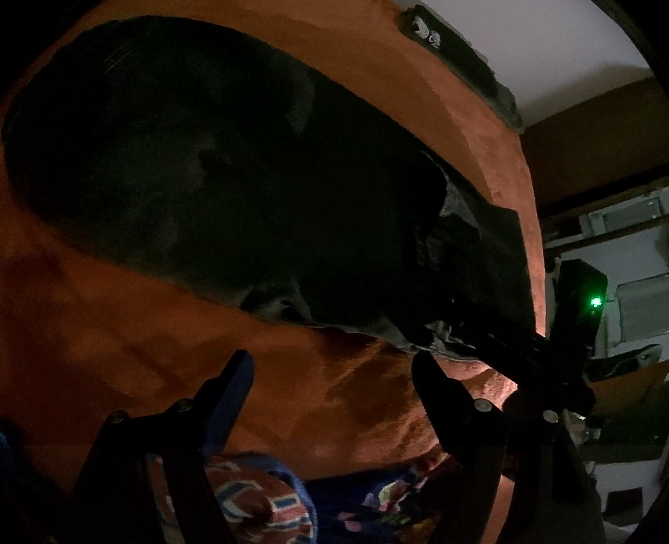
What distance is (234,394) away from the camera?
91 millimetres

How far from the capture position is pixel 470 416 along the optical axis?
0.07 m

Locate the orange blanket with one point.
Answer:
[137,334]

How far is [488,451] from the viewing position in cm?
5.3

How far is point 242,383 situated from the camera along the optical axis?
9.8cm

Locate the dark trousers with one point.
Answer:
(208,167)
